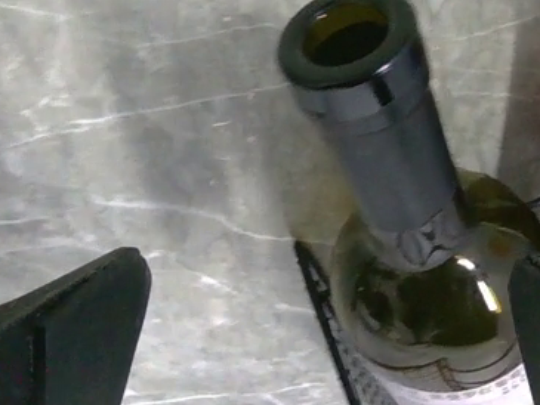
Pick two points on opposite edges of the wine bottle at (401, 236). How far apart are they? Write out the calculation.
Real span ~ 6.1 cm
Opposite edges: (332, 278), (496, 181)
Span in the image = sqrt((496 - 332)**2 + (278 - 181)**2) = 191 px
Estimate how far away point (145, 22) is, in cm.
17.1
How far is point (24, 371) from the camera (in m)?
0.093
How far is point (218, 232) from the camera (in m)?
0.240
